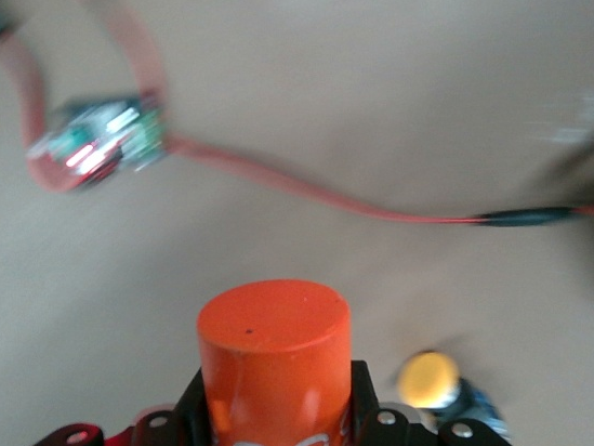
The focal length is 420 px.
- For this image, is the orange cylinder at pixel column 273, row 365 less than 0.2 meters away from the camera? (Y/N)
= Y
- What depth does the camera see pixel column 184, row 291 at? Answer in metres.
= 0.269
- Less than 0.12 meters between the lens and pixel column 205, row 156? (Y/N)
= N
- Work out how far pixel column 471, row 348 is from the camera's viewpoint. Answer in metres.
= 0.287
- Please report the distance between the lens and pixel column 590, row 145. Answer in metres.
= 0.236
